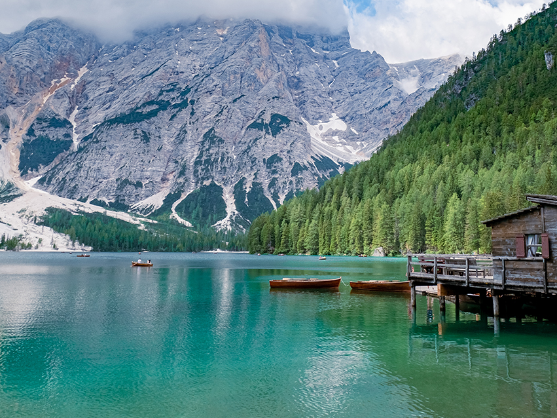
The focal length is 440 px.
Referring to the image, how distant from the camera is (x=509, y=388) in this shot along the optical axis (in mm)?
20487

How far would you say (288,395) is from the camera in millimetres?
19569

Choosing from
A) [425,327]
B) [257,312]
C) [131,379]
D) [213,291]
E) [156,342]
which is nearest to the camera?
[131,379]

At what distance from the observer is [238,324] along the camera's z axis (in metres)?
37.1

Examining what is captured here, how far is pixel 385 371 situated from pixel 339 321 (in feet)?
51.3

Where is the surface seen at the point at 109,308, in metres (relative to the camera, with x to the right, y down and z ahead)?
(-17.78, 10.44, 45.11)

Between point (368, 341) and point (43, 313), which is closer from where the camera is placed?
point (368, 341)

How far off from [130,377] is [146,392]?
2.57 m

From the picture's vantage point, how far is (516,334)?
1293 inches

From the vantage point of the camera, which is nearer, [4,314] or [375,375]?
[375,375]

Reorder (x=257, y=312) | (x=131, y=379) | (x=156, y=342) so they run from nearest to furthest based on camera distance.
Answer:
(x=131, y=379)
(x=156, y=342)
(x=257, y=312)

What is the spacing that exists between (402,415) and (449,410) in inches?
82.1

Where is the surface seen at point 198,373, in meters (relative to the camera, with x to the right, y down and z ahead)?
(-4.19, 8.59, 22.64)

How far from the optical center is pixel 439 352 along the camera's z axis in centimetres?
2740

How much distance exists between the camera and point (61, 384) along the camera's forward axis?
2043 cm

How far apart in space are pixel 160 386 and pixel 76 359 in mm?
7713

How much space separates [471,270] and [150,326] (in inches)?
1068

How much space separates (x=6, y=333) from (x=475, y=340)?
113 ft

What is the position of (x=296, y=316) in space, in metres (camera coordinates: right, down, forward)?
(1.62, 10.17, 41.72)

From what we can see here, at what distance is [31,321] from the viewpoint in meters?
37.2

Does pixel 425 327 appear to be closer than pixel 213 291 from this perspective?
Yes

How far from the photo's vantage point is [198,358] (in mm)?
25874

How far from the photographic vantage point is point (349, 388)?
20513 millimetres
